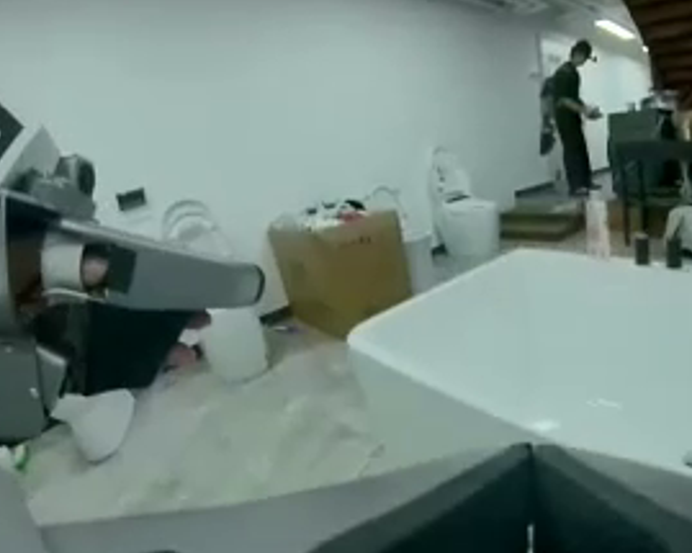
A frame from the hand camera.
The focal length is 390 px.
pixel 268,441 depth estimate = 6 feet
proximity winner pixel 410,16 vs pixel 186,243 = pixel 186,243
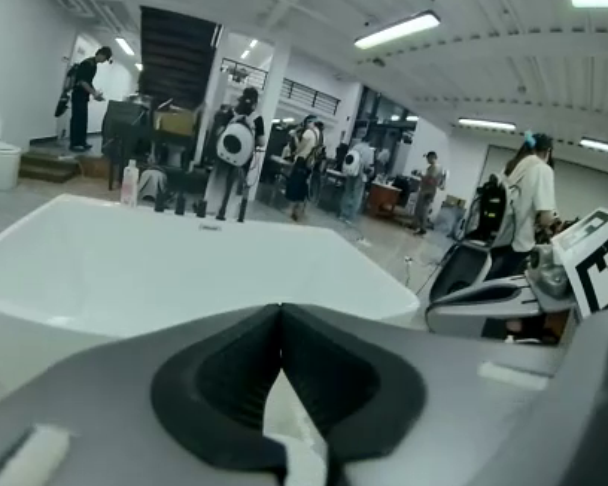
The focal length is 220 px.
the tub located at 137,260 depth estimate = 3 feet
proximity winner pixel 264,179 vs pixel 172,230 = pixel 172,230
